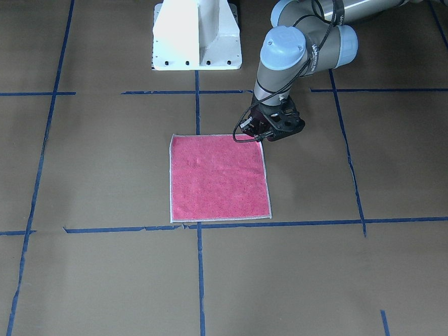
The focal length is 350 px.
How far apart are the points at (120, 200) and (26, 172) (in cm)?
25.5
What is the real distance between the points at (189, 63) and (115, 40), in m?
0.250
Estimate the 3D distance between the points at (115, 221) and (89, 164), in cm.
17.2
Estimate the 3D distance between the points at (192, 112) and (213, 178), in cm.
20.9
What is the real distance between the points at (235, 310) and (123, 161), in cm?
45.8
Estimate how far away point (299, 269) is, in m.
0.805
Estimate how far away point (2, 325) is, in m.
0.729
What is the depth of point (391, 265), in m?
0.815
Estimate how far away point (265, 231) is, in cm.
83.8
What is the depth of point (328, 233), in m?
0.843
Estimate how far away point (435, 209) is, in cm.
88.2
